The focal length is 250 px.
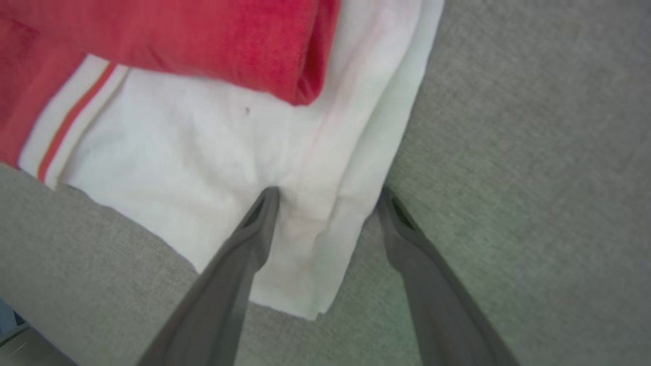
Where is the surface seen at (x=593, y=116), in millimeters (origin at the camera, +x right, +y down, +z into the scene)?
(87, -20, 75)

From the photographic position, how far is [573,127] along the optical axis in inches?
3.00

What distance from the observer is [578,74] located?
7.3 centimetres

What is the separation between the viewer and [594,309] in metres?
0.086

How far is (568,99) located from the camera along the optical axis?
0.075 meters

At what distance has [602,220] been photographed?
8.1 centimetres

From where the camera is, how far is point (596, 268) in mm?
83

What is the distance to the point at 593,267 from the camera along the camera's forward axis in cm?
8.3

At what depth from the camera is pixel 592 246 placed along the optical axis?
8.2 cm

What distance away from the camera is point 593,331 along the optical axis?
8.8 centimetres
